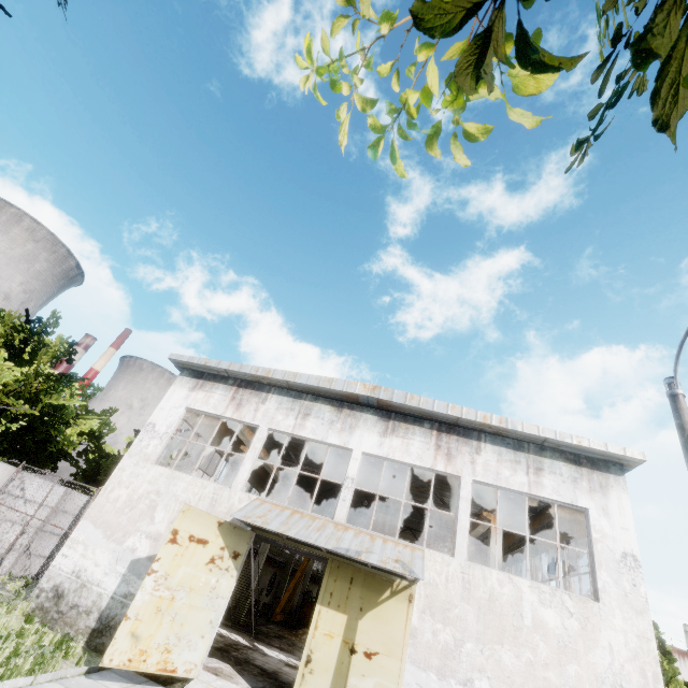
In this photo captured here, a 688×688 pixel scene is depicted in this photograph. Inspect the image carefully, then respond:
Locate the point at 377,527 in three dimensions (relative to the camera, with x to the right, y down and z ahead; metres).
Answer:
(3.55, 19.23, 36.09)

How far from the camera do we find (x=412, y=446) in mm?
13359

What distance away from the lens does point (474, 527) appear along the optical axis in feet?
60.8

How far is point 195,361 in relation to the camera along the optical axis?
16.2m

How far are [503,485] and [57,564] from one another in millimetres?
15859

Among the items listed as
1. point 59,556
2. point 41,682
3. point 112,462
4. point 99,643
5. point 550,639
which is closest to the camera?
point 41,682

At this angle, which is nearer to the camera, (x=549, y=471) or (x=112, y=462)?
(x=549, y=471)

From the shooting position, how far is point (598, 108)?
5.37ft

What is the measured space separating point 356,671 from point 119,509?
983 centimetres

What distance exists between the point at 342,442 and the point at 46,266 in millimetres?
85569

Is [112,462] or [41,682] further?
[112,462]

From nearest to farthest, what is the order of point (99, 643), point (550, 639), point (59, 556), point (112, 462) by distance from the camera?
point (550, 639) → point (99, 643) → point (59, 556) → point (112, 462)

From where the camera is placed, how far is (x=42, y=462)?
58.1 feet

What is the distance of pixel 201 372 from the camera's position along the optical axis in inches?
650

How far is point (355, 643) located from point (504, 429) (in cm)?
845

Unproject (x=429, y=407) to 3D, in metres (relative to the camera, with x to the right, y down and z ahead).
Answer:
(3.38, 2.53, 13.61)

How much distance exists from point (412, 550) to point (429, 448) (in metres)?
3.62

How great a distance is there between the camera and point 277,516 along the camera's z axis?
1148 cm

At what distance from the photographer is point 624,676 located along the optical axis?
9.07 metres

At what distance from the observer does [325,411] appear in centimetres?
1465

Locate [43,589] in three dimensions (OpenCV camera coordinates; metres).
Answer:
(-10.09, 8.25, 11.55)

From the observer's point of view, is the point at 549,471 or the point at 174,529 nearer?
the point at 174,529

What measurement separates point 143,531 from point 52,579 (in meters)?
3.08
